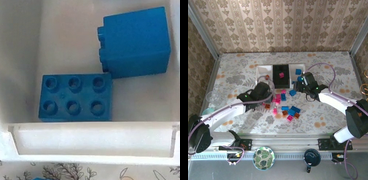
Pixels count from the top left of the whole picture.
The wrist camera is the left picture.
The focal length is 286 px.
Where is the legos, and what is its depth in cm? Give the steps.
Location: (75, 97)
Edges: (40, 98), (111, 96)
Size in the image = sqrt((111 - 40)^2 + (98 - 96)^2) = 71 px
Actual size ≈ 4.8 cm
Distance from the camera = focal length * actual size / size in the image = 286 * 4.8 / 71 = 19.3 cm
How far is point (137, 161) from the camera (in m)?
0.16
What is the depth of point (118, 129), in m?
0.15
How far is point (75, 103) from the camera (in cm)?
18.9
